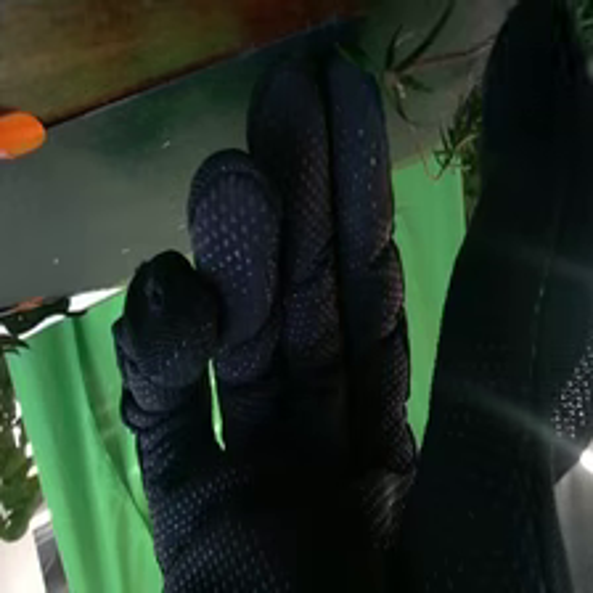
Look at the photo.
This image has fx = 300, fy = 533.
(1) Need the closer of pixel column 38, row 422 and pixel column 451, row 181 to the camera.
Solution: pixel column 38, row 422
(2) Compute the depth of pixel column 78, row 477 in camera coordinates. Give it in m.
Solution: 1.22 meters
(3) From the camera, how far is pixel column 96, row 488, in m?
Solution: 1.24 meters
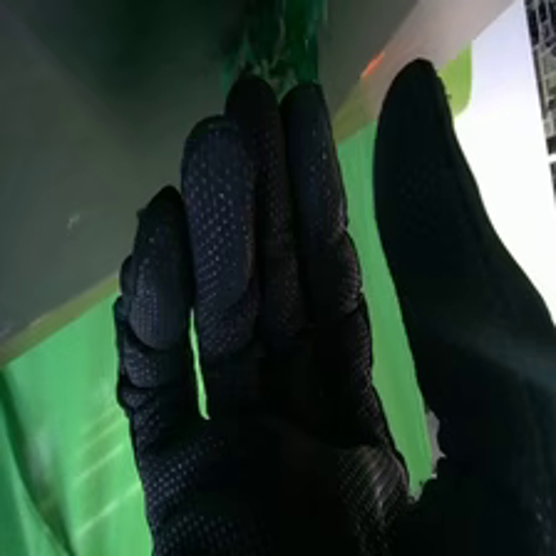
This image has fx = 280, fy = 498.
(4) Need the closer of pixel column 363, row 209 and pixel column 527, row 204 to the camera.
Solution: pixel column 363, row 209
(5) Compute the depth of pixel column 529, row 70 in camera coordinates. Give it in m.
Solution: 2.33 meters
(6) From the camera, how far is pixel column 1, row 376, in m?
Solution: 1.06 meters
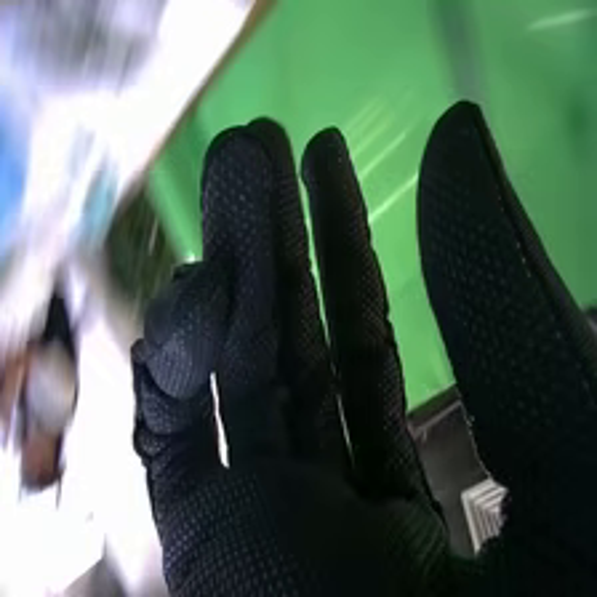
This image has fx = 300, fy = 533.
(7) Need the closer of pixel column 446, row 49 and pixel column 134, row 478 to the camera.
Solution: pixel column 446, row 49
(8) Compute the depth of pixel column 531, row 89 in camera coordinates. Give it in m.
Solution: 1.09 meters
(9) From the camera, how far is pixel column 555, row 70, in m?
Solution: 1.07 meters
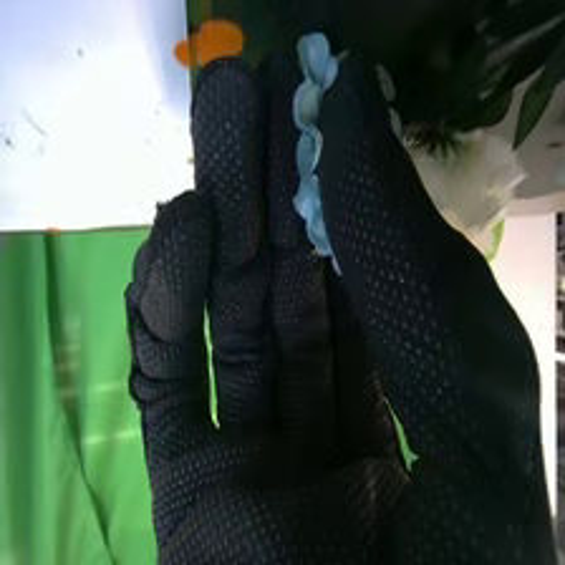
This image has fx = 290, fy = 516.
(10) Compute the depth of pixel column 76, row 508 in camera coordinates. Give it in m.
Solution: 1.10 meters
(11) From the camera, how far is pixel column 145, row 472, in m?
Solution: 1.17 meters
